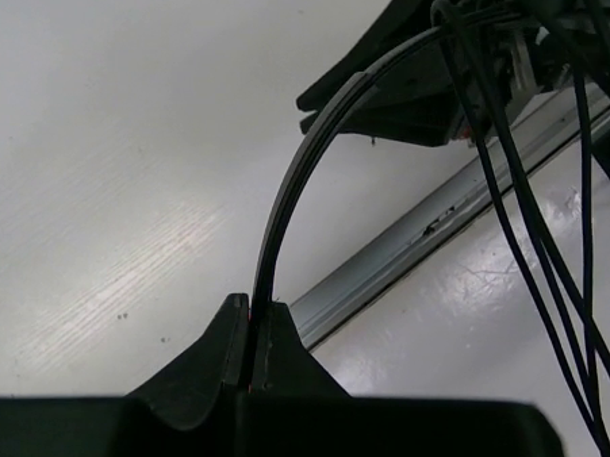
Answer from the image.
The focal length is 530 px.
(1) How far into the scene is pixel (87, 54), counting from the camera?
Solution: I'd estimate 17.7 inches.
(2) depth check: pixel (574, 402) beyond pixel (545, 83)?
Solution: Yes.
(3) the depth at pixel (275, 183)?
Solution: Looks like 18.2 inches.
